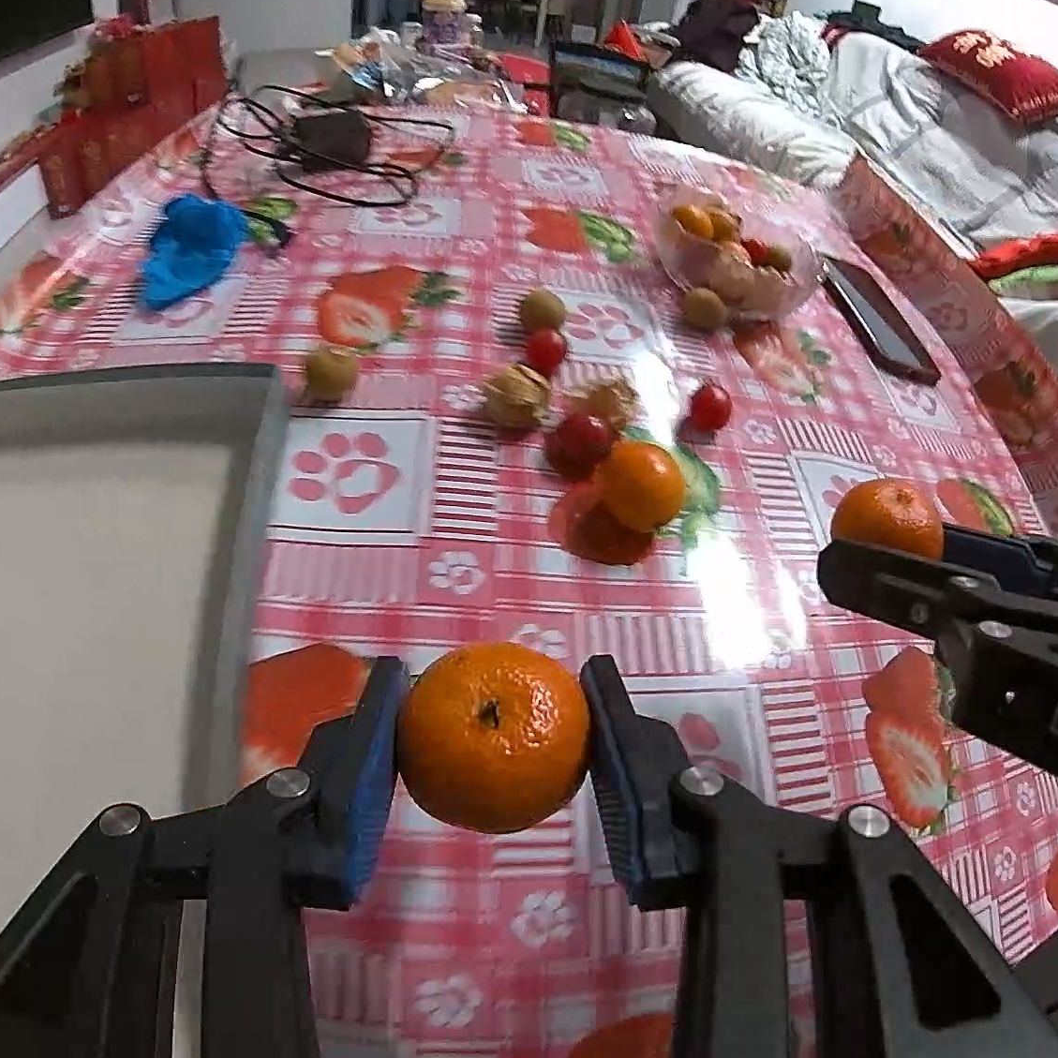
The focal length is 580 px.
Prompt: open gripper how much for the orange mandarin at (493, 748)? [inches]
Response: 1.4 inches

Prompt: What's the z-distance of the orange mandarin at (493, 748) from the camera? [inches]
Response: 3.6 inches

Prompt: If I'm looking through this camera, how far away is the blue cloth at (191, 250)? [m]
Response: 0.311 meters

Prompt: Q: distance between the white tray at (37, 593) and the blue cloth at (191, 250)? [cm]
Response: 24.8 centimeters

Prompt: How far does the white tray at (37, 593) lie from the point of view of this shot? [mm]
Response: 180 millimeters

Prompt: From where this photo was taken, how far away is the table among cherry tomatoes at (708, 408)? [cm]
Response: 26.3 centimeters

